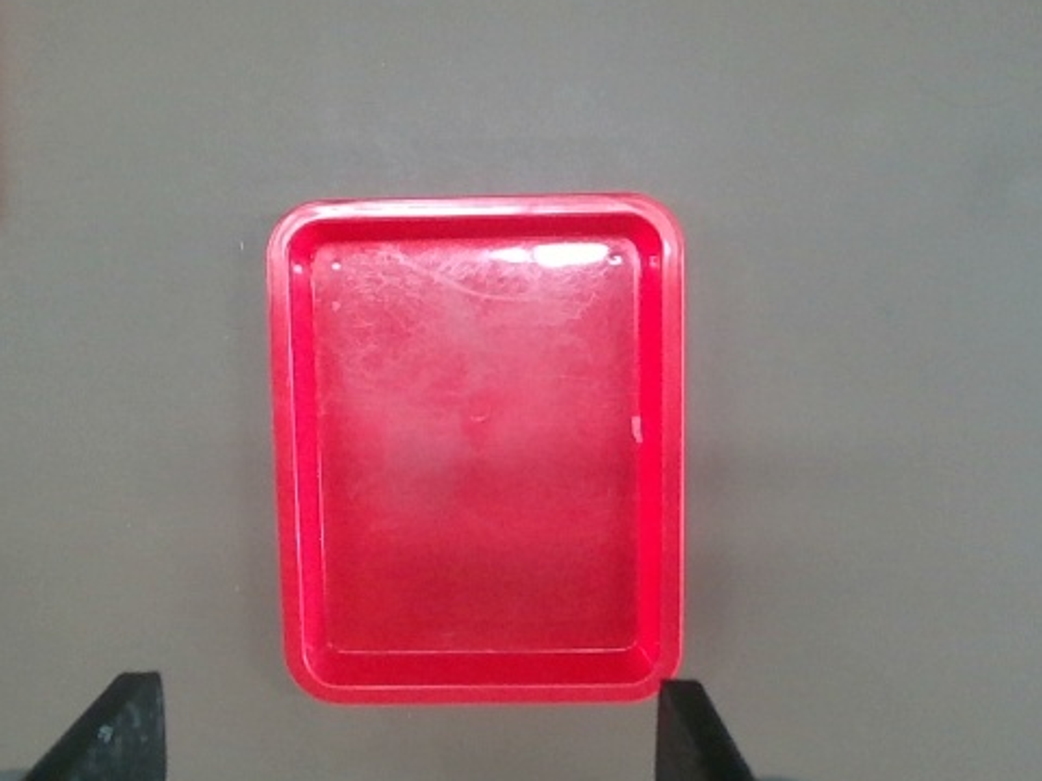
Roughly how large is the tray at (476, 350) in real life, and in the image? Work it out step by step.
True span ~ 33.3 cm
Edge pixels: (474, 199), (482, 702)
Apparent span = sqrt((482 - 474)**2 + (702 - 199)**2) = 503 px
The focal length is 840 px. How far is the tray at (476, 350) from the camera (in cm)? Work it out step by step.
Depth = focal length * true span / apparent span = 840 * 33.3 / 503 = 55.6 cm
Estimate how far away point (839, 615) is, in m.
0.580
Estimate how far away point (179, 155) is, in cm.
56.4
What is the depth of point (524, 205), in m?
0.541
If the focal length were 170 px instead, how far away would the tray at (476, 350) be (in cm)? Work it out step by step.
Depth = focal length * true span / apparent span = 170 * 33.3 / 503 = 11.3 cm
